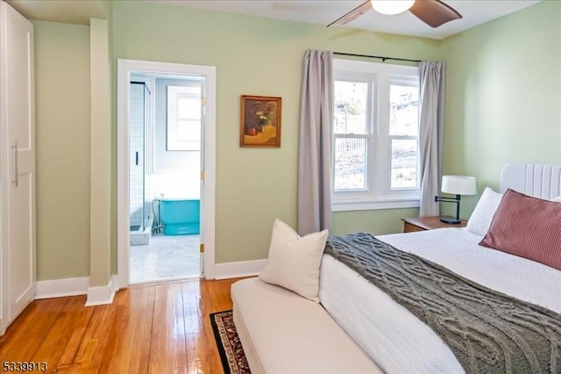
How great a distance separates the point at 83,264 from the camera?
3.26m

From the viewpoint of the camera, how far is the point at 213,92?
3.49 meters

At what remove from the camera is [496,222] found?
8.62 ft

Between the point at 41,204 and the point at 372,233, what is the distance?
3.35 meters

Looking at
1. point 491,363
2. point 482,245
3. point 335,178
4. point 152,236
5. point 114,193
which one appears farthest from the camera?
point 152,236

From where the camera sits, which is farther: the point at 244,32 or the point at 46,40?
the point at 244,32

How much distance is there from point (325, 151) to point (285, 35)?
4.08ft

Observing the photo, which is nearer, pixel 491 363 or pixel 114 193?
pixel 491 363

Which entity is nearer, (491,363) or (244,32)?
(491,363)

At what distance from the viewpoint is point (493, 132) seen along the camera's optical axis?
3.64m

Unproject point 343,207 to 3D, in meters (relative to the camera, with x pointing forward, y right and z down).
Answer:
(4.06, 0.70, 0.23)

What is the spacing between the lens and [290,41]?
3.71 m

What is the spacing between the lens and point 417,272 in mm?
1979

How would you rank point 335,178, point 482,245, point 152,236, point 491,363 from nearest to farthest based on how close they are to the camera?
point 491,363 → point 482,245 → point 335,178 → point 152,236

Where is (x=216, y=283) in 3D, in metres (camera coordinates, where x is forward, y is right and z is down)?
(3.54, -0.63, 0.94)

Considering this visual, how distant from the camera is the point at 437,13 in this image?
2.37 meters

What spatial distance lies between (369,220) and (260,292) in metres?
2.24

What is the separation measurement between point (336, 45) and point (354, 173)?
4.63 ft

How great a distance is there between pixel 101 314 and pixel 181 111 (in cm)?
387

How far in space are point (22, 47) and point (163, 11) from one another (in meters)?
1.19

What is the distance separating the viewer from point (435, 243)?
2.69 m

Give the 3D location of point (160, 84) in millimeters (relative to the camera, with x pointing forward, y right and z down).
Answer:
(5855, -1933, -1650)

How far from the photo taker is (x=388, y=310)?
5.31 ft
